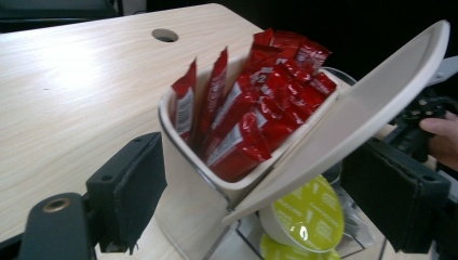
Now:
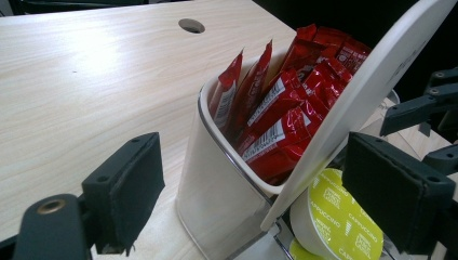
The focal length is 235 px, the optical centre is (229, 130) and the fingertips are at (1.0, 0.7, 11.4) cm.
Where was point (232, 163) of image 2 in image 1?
[196, 168]
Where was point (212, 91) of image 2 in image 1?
[170, 99]
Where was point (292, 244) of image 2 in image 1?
[263, 237]
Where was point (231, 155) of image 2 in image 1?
[193, 161]
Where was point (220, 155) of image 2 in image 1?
[184, 162]
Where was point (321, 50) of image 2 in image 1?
[278, 52]
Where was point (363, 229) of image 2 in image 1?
[324, 215]
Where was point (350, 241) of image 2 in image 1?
[311, 227]
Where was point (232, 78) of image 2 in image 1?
[187, 86]
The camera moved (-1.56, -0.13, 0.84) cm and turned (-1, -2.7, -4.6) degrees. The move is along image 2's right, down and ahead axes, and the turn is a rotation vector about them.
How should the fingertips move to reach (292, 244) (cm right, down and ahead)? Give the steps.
Match in image 1: (263, 237)
Lens distortion: small
Without the rotation = (263, 237) rotated by (1, 2.7, 4.6) degrees = (266, 236)
Parallax in x = 266 - 292 = -26 px
Pixels from centre = 266 - 229 = 37 px
Depth = (focal length * move right - pixels from centre * move ahead) / parallax = (235 * (-1.56) - 37 * 0.84) / (-26) = (-366.6 - 31.08) / (-26) = -397.68 / (-26) = 15.3 cm
Right of the camera = (x - centre x) * depth / focal length = (292 - 229) * 15.3 / 235 = 4.1 cm
Down from the camera = (y - centre y) * depth / focal length = (244 - 130) * 15.3 / 235 = 7.4 cm
Offset = (right, down, depth) - fingertips = (4.1, 7.4, 15.3) - (1.0, 0.7, 11.4) = (3.1, 6.7, 3.9) cm
Between the fingers? no
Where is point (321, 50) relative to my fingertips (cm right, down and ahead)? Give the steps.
Match in image 1: (278, 52)
Lens distortion: small
Without the rotation = (278, 52) rotated by (1, 2.7, 4.6) degrees = (296, 51)
Parallax in x = 296 - 321 = -25 px
Pixels from centre = 296 - 229 = 67 px
Depth = (focal length * move right - pixels from centre * move ahead) / parallax = (235 * (-1.56) - 67 * 0.84) / (-25) = (-366.6 - 56.28) / (-25) = -422.88 / (-25) = 16.9 cm
Right of the camera = (x - centre x) * depth / focal length = (321 - 229) * 16.9 / 235 = 6.6 cm
Down from the camera = (y - centre y) * depth / focal length = (50 - 130) * 16.9 / 235 = -5.8 cm
Offset = (right, down, depth) - fingertips = (6.6, -5.8, 16.9) - (1.0, 0.7, 11.4) = (5.6, -6.5, 5.5) cm
Between the fingers? no
